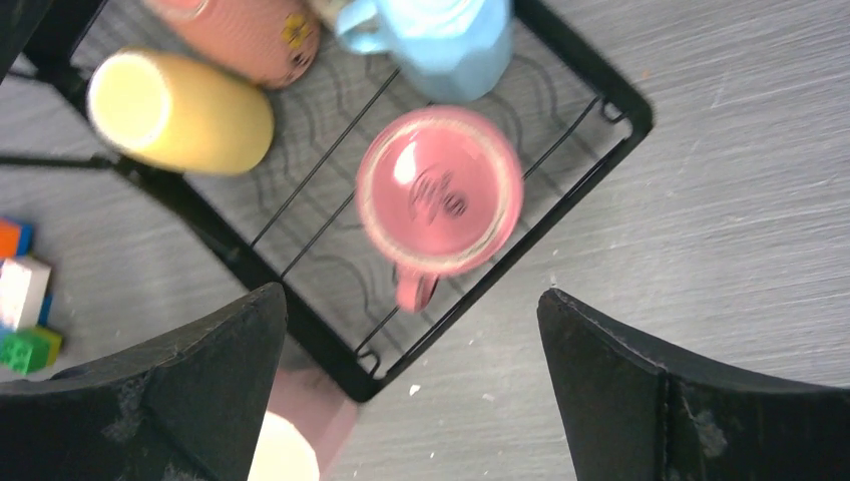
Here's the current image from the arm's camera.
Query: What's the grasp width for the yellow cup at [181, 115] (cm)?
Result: 7.3 cm
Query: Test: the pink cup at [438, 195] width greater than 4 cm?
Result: yes
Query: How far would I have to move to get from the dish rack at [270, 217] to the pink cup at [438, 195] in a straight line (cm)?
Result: 20.8 cm
